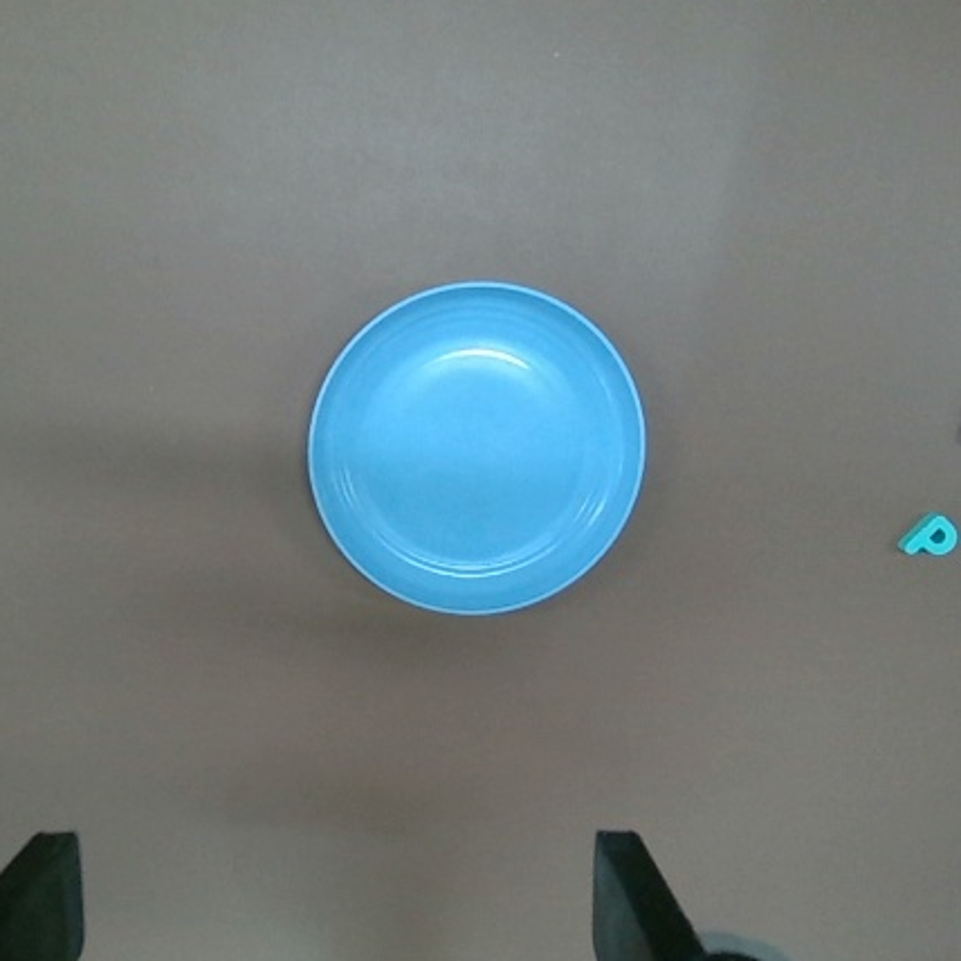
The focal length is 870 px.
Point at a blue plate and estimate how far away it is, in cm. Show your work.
Pixel: (474, 434)
Endpoints: (359, 567), (595, 330)
Size in the image = √((595 - 359)² + (567 - 330)²) = 334 px
True size ≈ 19.6 cm
Depth = focal length · true size / size in the image = 870 · 19.6 / 334 = 51.1 cm
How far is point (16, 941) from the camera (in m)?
0.124
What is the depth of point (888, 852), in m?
0.622
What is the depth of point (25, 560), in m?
0.542
